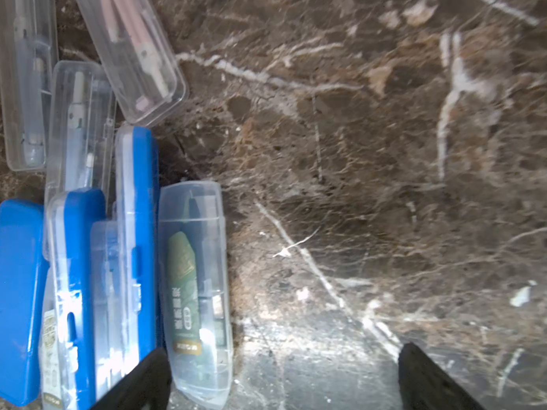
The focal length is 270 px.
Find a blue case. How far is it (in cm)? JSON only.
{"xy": [21, 266], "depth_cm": 20.9}
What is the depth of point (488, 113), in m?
0.134
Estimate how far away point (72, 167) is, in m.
0.197
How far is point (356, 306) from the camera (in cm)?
15.7
